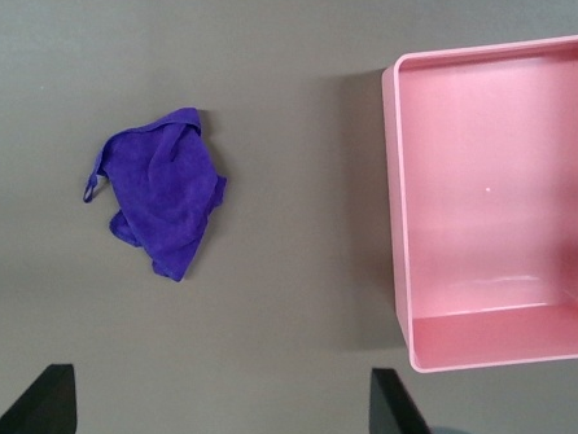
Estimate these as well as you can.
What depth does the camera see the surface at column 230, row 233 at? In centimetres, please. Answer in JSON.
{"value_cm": 60.0}

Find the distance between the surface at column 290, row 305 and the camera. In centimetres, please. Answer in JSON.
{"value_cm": 62.4}

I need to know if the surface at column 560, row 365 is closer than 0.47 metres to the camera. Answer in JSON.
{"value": false}

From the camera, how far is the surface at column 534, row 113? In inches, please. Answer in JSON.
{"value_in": 22.3}

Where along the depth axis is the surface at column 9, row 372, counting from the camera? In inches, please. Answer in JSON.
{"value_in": 25.1}

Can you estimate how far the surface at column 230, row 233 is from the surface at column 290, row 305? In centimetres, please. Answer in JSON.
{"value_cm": 11.7}

